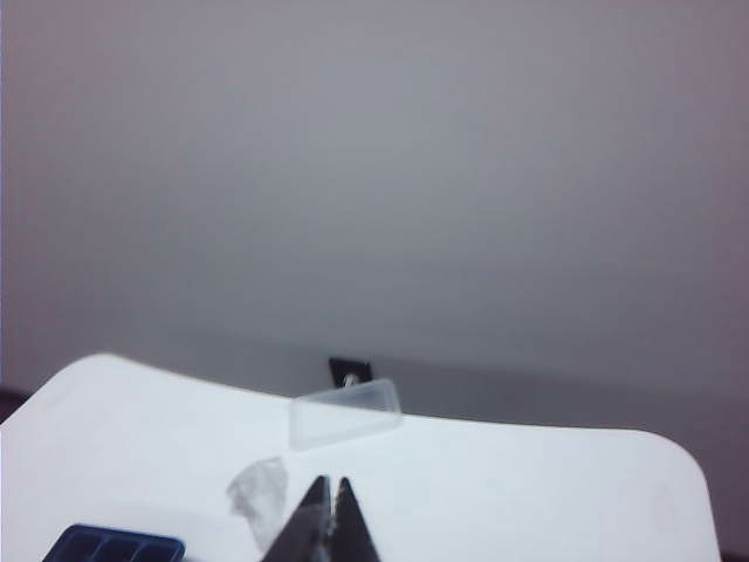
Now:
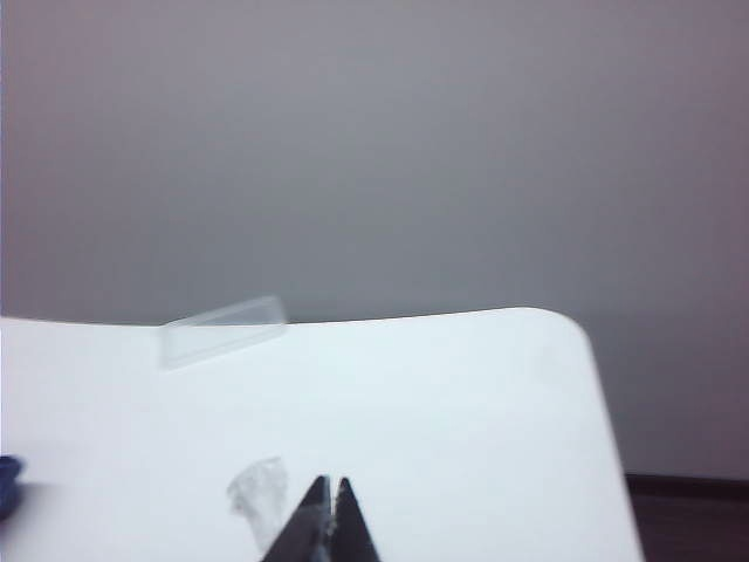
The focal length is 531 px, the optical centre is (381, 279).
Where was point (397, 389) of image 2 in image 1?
[511, 512]
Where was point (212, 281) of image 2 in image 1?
[324, 327]
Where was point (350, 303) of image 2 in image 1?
[452, 360]
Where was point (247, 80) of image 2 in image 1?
[376, 160]
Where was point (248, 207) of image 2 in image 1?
[364, 268]
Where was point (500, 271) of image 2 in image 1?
[610, 348]
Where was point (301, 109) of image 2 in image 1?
[424, 188]
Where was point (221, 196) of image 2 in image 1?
[340, 256]
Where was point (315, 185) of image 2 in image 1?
[430, 255]
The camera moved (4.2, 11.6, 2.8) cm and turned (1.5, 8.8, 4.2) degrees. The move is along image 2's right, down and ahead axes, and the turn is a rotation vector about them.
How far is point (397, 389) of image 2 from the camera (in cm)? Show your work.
Same point in image 1: (511, 512)
Lens distortion: small
Corrected for the turn = (511, 512) rotated by (-1.5, -8.8, -4.2) degrees = (445, 515)
Disparity in y = 515 - 389 = 126 px
Pixels from centre = 515 - 279 = 236 px
Depth = (focal length * move down - pixels from centre * move ahead) / disparity = (531 * 11.6 - 236 * 2.8) / 126 = (6159.6 - 660.8) / 126 = 5498.8 / 126 = 43.6 cm
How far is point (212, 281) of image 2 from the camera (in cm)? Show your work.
Same point in image 1: (324, 327)
Lens distortion: small
Corrected for the turn = (324, 327) rotated by (-1.5, -8.8, -4.2) degrees = (244, 350)
Disparity in y = 350 - 281 = 69 px
Pixels from centre = 350 - 279 = 71 px
Depth = (focal length * move down - pixels from centre * move ahead) / disparity = (531 * 11.6 - 71 * 2.8) / 69 = (6159.6 - 198.8) / 69 = 5960.8 / 69 = 86.4 cm
